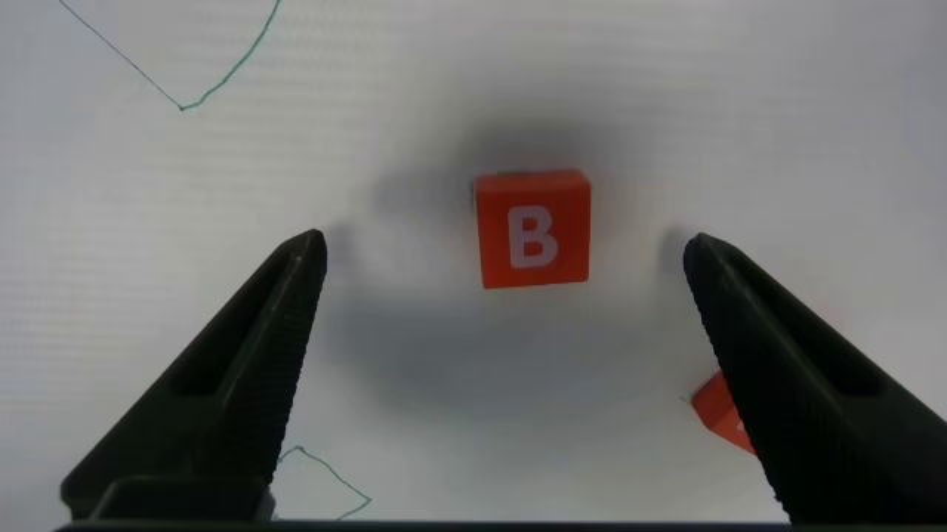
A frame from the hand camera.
What distance separates the block at (534, 204) from the camera (cm)? 12.4
need width of the block at (534, 204)
Use cm. 3.0
